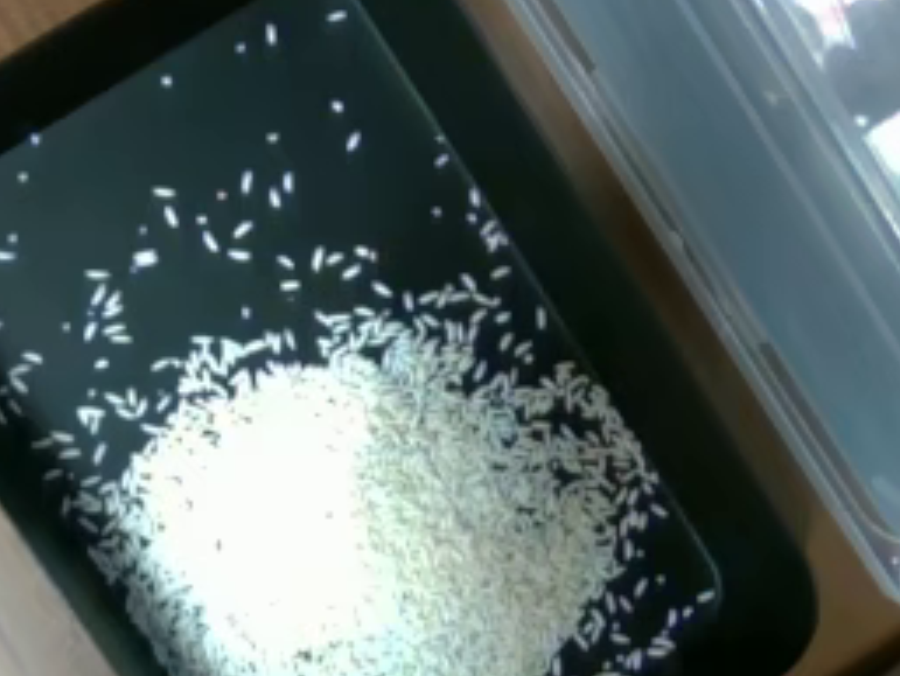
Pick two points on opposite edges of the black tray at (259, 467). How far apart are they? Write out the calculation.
Real size ≈ 19.8 cm
Endpoints: (69, 595), (599, 241)
Apparent size = √((599 - 69)² + (595 - 241)²) = 637 px
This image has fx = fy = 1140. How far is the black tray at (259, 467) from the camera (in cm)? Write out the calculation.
Distance from the camera = focal length · real size / apparent size = 1140 · 19.8 / 637 = 35.4 cm
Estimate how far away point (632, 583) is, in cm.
36.9
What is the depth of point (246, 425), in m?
0.350
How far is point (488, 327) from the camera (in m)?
0.362
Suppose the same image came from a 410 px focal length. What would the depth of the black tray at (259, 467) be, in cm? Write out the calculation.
Distance from the camera = focal length · real size / apparent size = 410 · 19.8 / 637 = 12.7 cm
